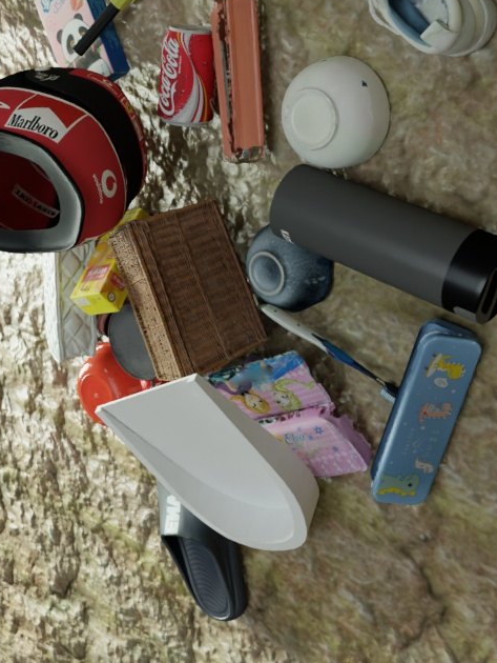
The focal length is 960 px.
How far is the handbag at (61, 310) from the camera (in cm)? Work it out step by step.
Endpoints: (68, 249), (72, 358)
Actual size ~ 14.5 cm
Size in the image = sqrt((72 - 68)**2 + (358 - 249)**2) = 109 px
Depth = focal length * actual size / size in the image = 960 * 14.5 / 109 = 127.7 cm
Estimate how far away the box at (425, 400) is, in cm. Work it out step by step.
Endpoints: (457, 324), (393, 503)
Actual size ~ 19.5 cm
Size in the image = sqrt((457 - 393)**2 + (503 - 324)**2) = 190 px
Depth = focal length * actual size / size in the image = 960 * 19.5 / 190 = 98.5 cm
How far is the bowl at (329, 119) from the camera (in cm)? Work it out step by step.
Endpoints: (335, 56), (335, 169)
Actual size ~ 11.4 cm
Size in the image = 169 - 56 = 113 px
Depth = focal length * actual size / size in the image = 960 * 11.4 / 113 = 96.8 cm
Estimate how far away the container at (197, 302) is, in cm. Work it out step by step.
Endpoints: (161, 212), (217, 371)
Actual size ~ 19.3 cm
Size in the image = sqrt((217 - 161)**2 + (371 - 212)**2) = 169 px
Depth = focal length * actual size / size in the image = 960 * 19.3 / 169 = 109.6 cm
